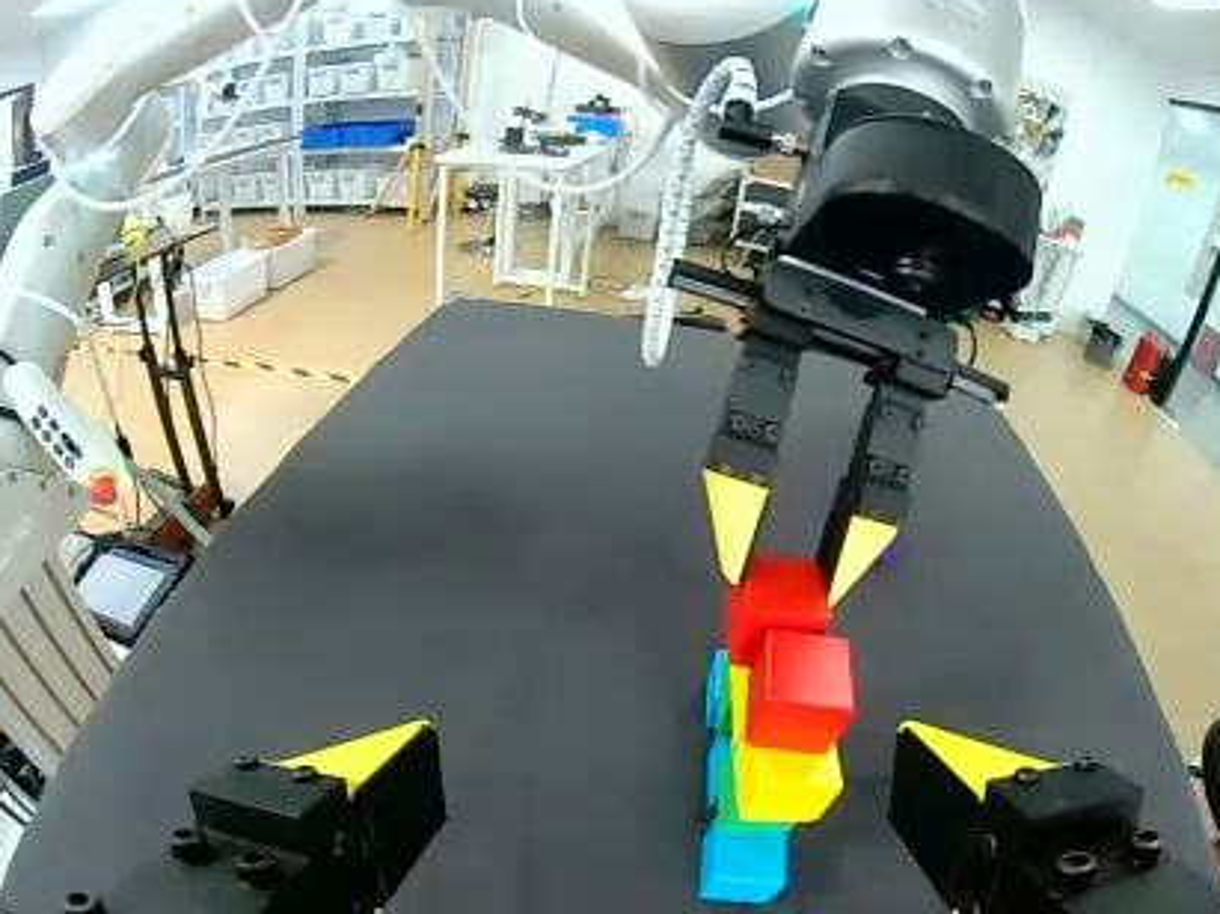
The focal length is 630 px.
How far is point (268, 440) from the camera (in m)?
1.58
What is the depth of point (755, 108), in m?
0.21
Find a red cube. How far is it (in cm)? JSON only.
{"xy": [799, 681], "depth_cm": 19.2}
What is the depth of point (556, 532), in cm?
39.9
